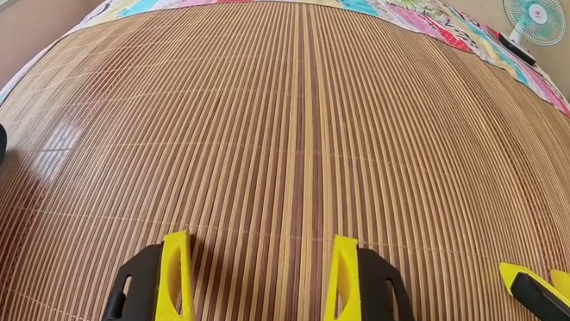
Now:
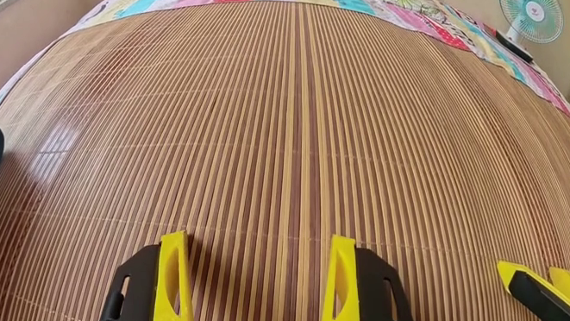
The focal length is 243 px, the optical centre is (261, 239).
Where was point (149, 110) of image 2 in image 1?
[152, 109]
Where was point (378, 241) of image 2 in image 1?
[381, 241]
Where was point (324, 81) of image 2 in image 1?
[327, 82]
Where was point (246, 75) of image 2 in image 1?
[249, 75]
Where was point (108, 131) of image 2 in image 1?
[111, 130]
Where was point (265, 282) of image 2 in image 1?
[267, 282]
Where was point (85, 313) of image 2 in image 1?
[87, 311]
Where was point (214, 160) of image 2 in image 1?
[217, 160]
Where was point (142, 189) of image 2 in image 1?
[145, 187]
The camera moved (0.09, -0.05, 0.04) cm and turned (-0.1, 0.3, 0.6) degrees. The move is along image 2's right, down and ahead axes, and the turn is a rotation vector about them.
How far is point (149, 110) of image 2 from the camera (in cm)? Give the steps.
In image 1: (152, 109)
Lens distortion: too large to triangulate
Depth ~ 25.7 cm
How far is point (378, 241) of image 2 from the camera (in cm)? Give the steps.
In image 1: (381, 241)
Lens distortion: too large to triangulate
Depth ~ 19.1 cm
